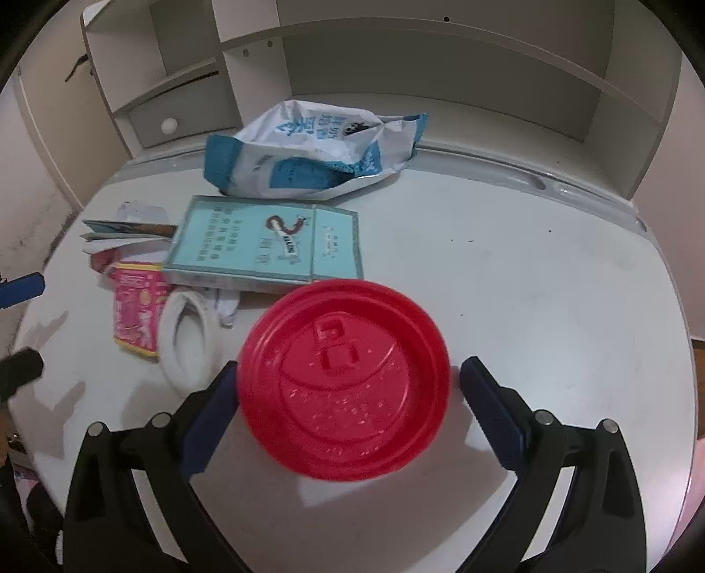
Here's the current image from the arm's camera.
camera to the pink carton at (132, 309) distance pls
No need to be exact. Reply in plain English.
Seen from the camera, the pink carton at (132, 309) lies at a depth of 117mm.
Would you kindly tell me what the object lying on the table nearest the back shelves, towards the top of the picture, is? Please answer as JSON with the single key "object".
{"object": "crumpled blue and white packet"}
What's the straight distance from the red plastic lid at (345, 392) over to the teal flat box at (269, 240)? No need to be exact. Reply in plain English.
The direct distance between the red plastic lid at (345, 392) and the teal flat box at (269, 240) works out to 80mm.
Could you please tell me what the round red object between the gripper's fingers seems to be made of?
Molded plastic
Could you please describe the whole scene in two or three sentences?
A gripper with dark fingers is positioned around a round red lid above a white tabletop. Behind the lid are a flat teal box, a crumpled blue and white packet, a white ring and a small pink packet. Pale shelving with a small drawer stands at the back of the table.
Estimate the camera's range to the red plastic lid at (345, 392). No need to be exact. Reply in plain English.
Measured from the camera, the red plastic lid at (345, 392) is 98mm away.
